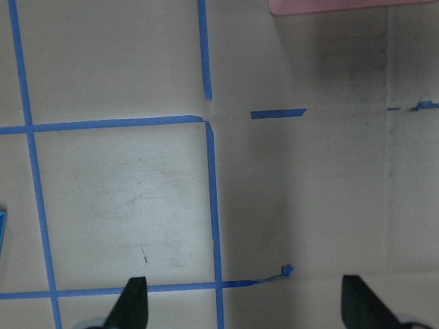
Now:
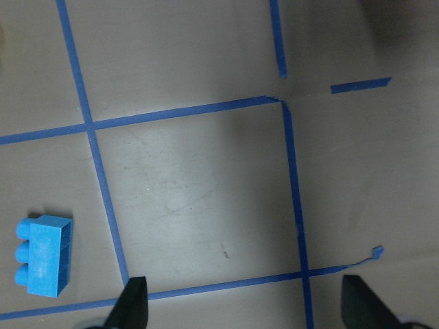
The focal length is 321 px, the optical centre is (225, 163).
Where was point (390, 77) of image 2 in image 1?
[305, 109]
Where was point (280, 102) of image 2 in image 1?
[204, 122]
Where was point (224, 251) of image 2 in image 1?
[145, 256]
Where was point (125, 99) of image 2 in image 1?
[64, 106]
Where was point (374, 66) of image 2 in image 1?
[289, 98]
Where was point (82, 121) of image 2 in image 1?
[23, 123]
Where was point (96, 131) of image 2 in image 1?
[35, 134]
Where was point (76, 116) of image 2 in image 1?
[18, 118]
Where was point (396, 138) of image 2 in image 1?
[309, 165]
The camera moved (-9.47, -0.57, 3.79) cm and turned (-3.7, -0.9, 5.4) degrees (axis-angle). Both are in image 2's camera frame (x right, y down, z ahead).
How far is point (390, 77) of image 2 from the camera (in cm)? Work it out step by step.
Same point in image 1: (305, 109)
Lens distortion: small
With the camera's turn undone = (305, 109) rotated by (3.7, 0.9, -5.4) degrees = (305, 79)
Parallax in x = 305 - 390 = -85 px
Pixels from centre = 305 - 225 = 80 px
Depth = (focal length * move right - pixels from centre * move ahead) / parallax = (321 * (-9.47) - 80 * 3.79) / (-85) = (-3039.87 - 303.2) / (-85) = -3343.07 / (-85) = 39.3 cm
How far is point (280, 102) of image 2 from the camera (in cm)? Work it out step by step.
Same point in image 1: (204, 122)
Lens distortion: small
With the camera's turn undone = (204, 122) rotated by (3.7, 0.9, -5.4) degrees = (204, 103)
Parallax in x = 204 - 280 = -76 px
Pixels from centre = 204 - 225 = -21 px
Depth = (focal length * move right - pixels from centre * move ahead) / parallax = (321 * (-9.47) - (-21) * 3.79) / (-76) = (-3039.87 - (-79.59)) / (-76) = -2960.28 / (-76) = 39.0 cm
